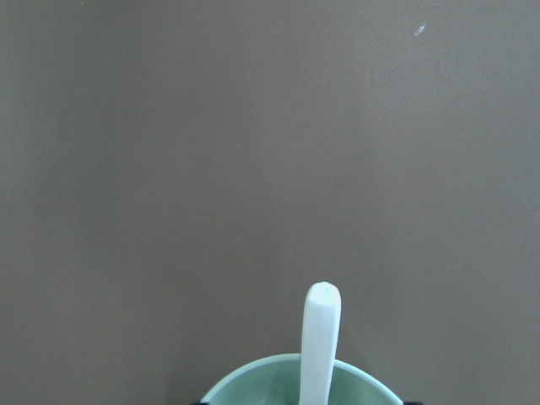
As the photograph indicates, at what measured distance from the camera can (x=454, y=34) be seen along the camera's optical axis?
26.8 cm

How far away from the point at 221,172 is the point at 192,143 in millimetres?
32

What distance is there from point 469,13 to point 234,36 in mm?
168

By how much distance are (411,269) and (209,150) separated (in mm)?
160

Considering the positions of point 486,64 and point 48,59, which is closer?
point 486,64

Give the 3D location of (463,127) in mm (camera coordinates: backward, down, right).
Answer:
(-257, -48, 127)

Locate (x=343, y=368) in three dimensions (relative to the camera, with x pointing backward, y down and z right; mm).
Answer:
(-194, 83, 36)

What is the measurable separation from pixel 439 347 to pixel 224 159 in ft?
0.610

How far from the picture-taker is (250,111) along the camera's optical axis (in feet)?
0.933

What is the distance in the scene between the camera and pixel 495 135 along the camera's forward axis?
0.252m

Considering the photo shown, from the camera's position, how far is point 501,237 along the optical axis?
0.241 m

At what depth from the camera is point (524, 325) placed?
0.231 metres

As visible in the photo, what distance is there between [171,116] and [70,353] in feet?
0.612

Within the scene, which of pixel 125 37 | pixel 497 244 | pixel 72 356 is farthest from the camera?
pixel 125 37

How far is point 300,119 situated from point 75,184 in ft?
0.584

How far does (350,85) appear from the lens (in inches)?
10.82

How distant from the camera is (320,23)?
287 millimetres

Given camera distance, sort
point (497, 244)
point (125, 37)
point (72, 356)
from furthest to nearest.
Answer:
point (125, 37) → point (72, 356) → point (497, 244)

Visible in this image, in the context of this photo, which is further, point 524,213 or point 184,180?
point 184,180

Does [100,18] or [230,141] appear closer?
[230,141]

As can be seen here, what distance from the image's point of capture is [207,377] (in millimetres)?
257

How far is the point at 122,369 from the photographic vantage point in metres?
0.268

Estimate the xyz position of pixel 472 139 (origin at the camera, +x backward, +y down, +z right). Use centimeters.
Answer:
(-25.4, -4.0, 13.2)
